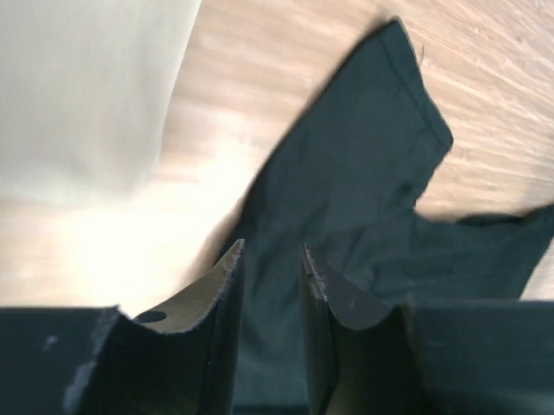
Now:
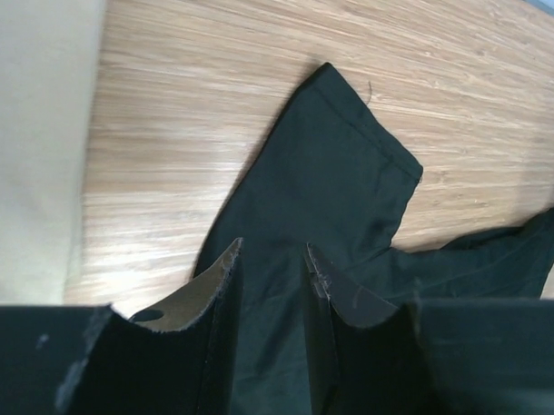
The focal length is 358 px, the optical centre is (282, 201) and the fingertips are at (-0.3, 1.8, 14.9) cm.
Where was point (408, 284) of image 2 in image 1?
[421, 249]
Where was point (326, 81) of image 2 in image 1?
[389, 35]
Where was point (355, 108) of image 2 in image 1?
[408, 68]
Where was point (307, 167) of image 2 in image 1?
[358, 117]
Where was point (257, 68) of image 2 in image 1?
[334, 9]
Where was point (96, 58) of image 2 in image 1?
out of view
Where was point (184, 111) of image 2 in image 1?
[266, 37]
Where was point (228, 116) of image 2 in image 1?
[301, 51]
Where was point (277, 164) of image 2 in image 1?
[334, 107]
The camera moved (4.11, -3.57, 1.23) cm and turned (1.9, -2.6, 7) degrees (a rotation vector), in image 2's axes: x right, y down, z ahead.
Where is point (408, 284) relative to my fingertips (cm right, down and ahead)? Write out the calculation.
Match in image 1: (421, 249)
Lens distortion: small
Corrected for the turn = (421, 249) rotated by (-1.9, 2.6, -7) degrees = (446, 243)
Shift in y = 243 − 284 = -41 px
Pixels from centre = 243 − 201 = 42 px
Depth = (focal length × move down − pixels from centre × move ahead) ÷ shift = (358 × (-3.57) − 42 × 1.23) ÷ (-41) = (-1278.06 − 51.66) ÷ (-41) = -1329.72 ÷ (-41) = 32.4 cm
Right of the camera = (x − centre x) × depth ÷ focal length = (408 − 282) × 32.4 ÷ 358 = 11.4 cm
Down from the camera = (y − centre y) × depth ÷ focal length = (284 − 201) × 32.4 ÷ 358 = 7.5 cm
Offset = (right, down, depth) − fingertips = (11.4, 7.5, 32.4) − (-0.3, 1.8, 14.9) = (11.7, 5.7, 17.5) cm
Between the fingers? no
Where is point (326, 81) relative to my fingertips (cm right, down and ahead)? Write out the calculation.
Match in image 1: (389, 35)
Lens distortion: small
Corrected for the turn = (389, 35) rotated by (-1.9, 2.6, -7) degrees = (385, 34)
Shift in x = 385 − 326 = 59 px
Pixels from centre = 385 − 282 = 103 px
Depth = (focal length × move right − pixels from centre × move ahead) ÷ shift = (358 × 4.11 − 103 × 1.23) ÷ 59 = (1471.38 − 126.69) ÷ 59 = 1344.69 ÷ 59 = 22.8 cm
Right of the camera = (x − centre x) × depth ÷ focal length = (326 − 282) × 22.8 ÷ 358 = 2.8 cm
Down from the camera = (y − centre y) × depth ÷ focal length = (81 − 201) × 22.8 ÷ 358 = -7.6 cm
Offset = (right, down, depth) − fingertips = (2.8, -7.6, 22.8) − (-0.3, 1.8, 14.9) = (3.1, -9.4, 7.9) cm
Between the fingers? no
